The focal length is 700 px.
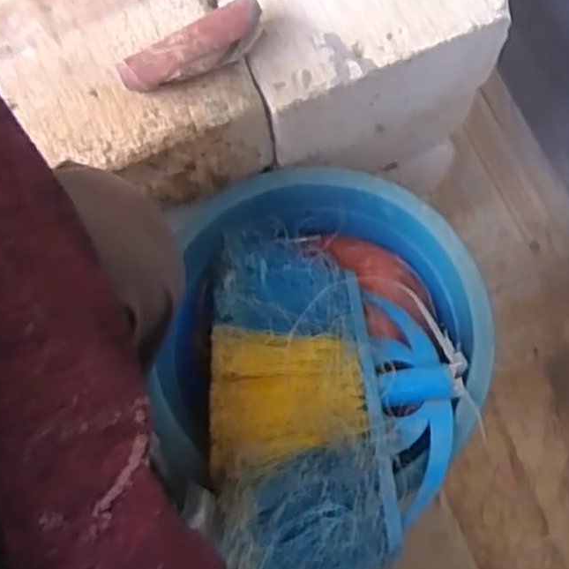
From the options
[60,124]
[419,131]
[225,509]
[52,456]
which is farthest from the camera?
[419,131]

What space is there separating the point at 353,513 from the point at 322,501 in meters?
0.019

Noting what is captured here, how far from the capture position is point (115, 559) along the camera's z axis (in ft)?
0.844

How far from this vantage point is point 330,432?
459 millimetres

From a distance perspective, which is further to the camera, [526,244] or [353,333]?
[526,244]

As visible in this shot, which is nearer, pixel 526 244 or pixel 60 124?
pixel 60 124

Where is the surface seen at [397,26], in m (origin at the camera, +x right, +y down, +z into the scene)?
(0.083, -0.189, 0.497)

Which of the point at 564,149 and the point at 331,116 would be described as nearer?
the point at 331,116

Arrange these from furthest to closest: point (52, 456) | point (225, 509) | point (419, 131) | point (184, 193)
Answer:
point (419, 131) > point (184, 193) > point (225, 509) > point (52, 456)

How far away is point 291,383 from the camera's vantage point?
491mm

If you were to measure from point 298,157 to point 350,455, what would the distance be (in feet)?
0.802

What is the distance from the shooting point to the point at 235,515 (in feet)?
1.371

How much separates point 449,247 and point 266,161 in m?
0.160

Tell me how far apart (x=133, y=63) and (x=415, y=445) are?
1.048 feet

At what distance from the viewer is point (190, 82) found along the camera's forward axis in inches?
19.08

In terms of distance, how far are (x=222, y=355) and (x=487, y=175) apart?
549mm

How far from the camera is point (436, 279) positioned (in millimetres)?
546

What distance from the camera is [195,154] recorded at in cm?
50.4

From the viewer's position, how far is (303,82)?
0.489 m

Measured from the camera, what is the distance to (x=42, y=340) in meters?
0.279

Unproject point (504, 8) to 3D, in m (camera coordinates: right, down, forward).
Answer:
(0.164, -0.206, 0.500)

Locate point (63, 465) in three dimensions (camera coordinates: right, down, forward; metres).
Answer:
(-0.080, 0.066, 0.267)

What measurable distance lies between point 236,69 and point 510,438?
1.824ft
